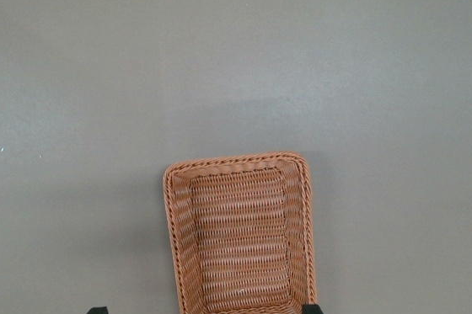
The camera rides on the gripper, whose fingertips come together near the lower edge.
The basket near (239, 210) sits 0.446 m from the gripper's fingertips.
